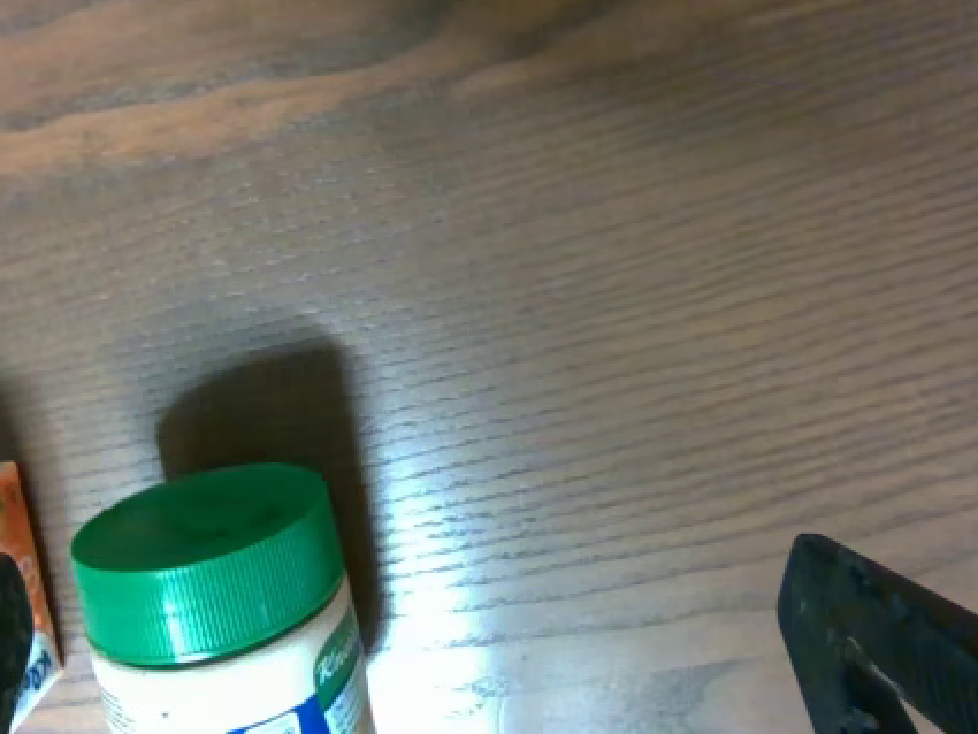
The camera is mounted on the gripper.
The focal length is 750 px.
For the green-lidded jar, what's the left/right correction for the gripper?
A: 39 mm right
B: 39 mm left
B
Moving forward 70 mm along where it's aimed, does the hand stay short of the green-lidded jar?
A: Yes
B: No
B
